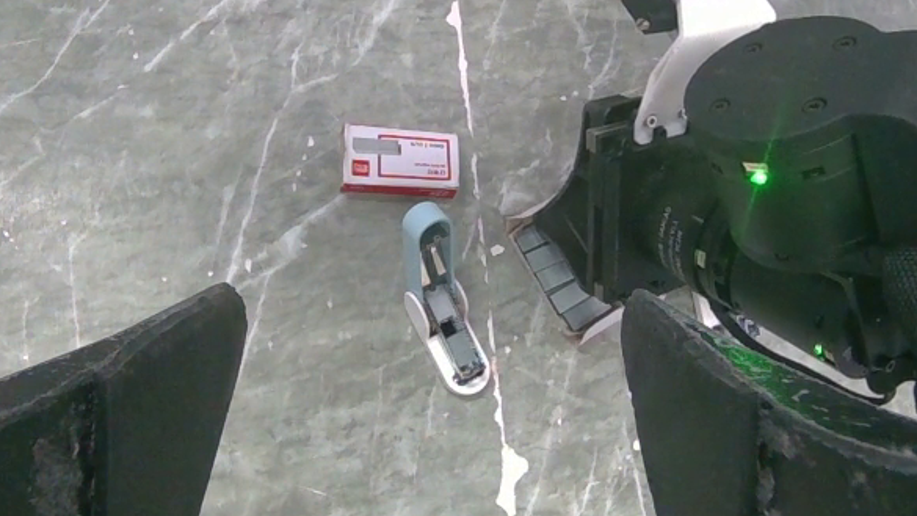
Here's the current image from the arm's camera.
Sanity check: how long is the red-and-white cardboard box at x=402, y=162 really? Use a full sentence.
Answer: The span of the red-and-white cardboard box at x=402, y=162 along its longest direction is 2.6 in.
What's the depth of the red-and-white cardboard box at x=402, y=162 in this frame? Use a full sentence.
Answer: The red-and-white cardboard box at x=402, y=162 is at a depth of 15.6 in.
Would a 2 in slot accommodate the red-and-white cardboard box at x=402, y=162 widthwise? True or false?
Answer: true
